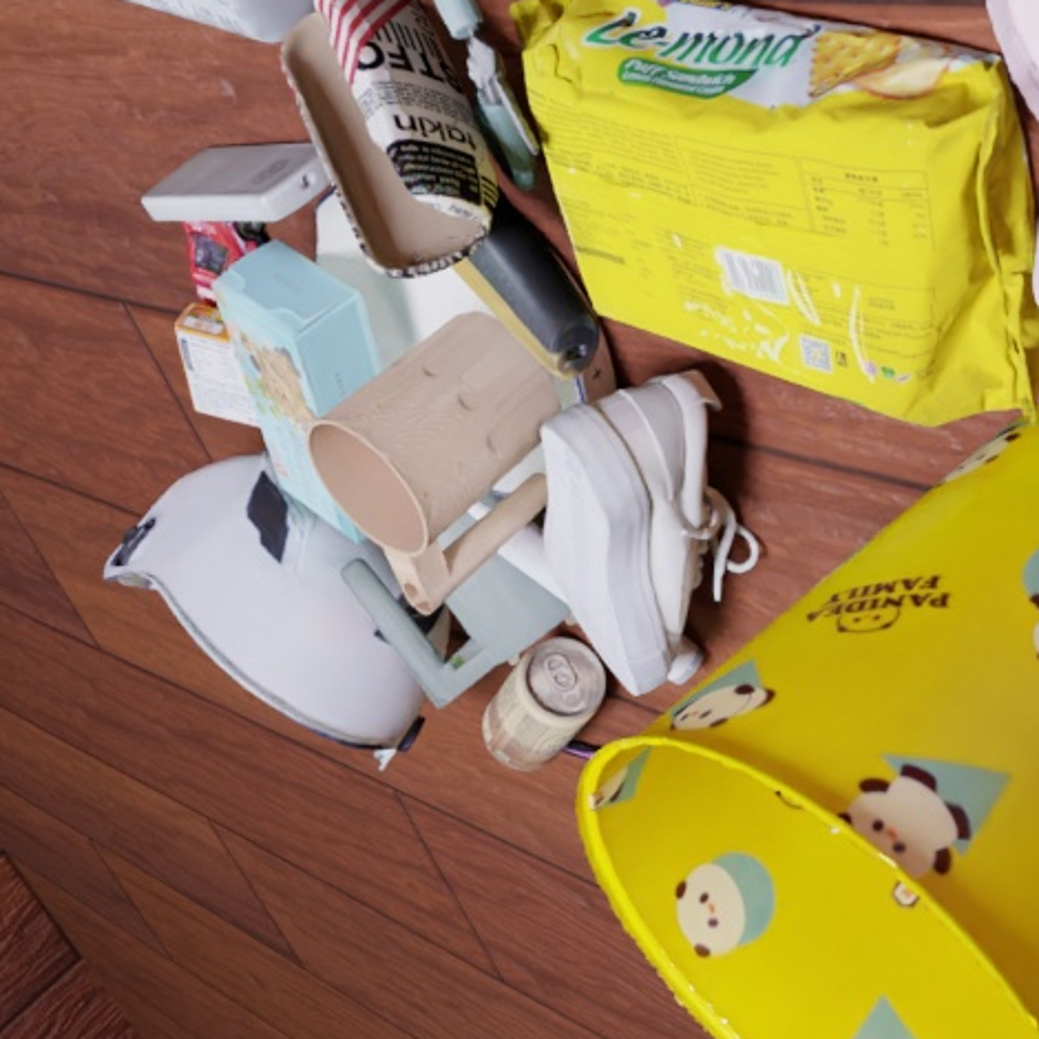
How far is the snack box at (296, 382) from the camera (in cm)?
115.8
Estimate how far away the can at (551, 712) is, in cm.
132.8
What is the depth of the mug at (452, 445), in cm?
103.4
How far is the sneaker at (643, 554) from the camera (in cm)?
106.1
